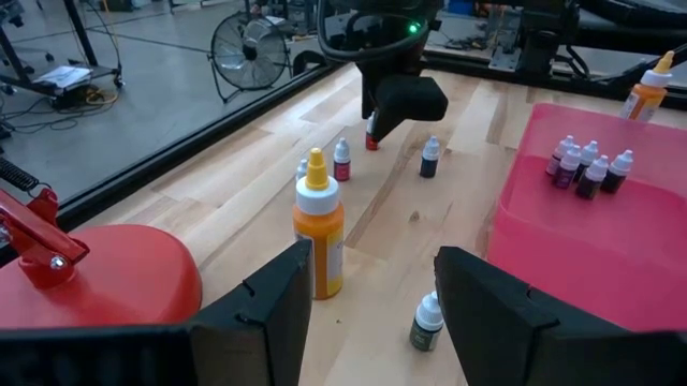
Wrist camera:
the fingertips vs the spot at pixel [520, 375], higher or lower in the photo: higher
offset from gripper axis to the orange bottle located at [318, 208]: 1.1 inches left, 1.1 inches down
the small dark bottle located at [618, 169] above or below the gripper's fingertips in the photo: above
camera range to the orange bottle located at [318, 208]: 8.7 inches
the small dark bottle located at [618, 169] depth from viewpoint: 14.5 inches
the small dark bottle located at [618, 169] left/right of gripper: right
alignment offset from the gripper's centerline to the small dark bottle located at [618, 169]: 11.1 inches right, 1.7 inches down
